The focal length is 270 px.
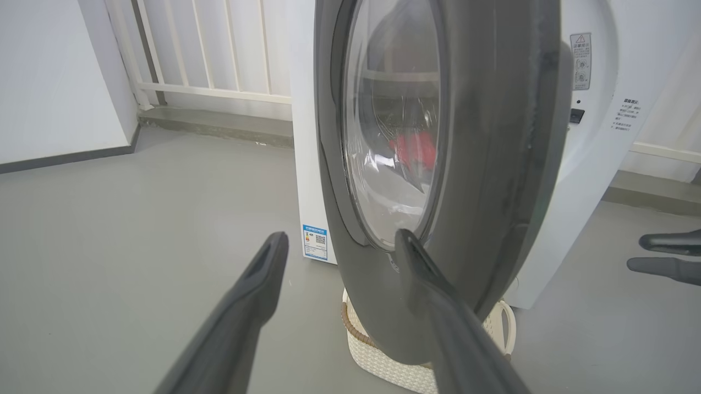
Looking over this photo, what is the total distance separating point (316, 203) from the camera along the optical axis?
65.3 centimetres

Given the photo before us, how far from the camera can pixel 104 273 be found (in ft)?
2.339

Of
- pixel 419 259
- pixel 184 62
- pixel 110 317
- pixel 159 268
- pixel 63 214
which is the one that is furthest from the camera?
pixel 184 62

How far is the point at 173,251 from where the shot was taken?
79.7 centimetres

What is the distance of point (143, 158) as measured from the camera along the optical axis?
4.555 feet

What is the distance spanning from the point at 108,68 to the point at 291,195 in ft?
3.926

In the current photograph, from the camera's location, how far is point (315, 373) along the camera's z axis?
0.519 metres

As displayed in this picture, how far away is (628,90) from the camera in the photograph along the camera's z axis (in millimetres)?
386

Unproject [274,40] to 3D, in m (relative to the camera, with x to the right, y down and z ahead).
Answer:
(-0.368, -0.761, 1.326)

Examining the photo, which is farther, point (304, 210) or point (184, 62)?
point (184, 62)

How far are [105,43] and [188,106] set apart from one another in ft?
1.575

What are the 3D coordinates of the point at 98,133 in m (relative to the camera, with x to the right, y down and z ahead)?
(-1.280, -0.324, 1.325)

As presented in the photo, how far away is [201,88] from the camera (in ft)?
5.091

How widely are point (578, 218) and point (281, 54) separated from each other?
133.0cm

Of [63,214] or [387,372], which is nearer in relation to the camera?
[387,372]

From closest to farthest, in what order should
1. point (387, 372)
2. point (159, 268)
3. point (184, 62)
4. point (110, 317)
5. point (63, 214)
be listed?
point (387, 372)
point (110, 317)
point (159, 268)
point (63, 214)
point (184, 62)

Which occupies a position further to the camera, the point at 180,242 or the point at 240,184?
the point at 240,184

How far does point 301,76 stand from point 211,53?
1.263 metres

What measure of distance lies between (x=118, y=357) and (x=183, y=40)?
156.6 centimetres

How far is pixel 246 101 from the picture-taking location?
5.170 ft

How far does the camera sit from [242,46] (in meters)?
1.384

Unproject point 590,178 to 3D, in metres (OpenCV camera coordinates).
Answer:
(0.420, -0.032, 0.456)

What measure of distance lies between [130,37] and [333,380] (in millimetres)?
2038
